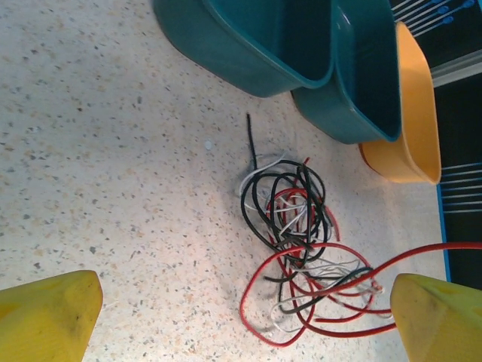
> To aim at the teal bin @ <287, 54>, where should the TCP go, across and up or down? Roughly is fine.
right: 4cm / up: 5cm
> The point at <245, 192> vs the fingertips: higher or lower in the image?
higher
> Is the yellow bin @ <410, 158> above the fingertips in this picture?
yes
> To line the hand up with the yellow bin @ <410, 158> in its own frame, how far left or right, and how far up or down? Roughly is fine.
right: 22cm / down: 8cm
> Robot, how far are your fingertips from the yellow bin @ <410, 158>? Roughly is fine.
37cm
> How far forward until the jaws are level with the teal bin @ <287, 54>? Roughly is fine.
27cm
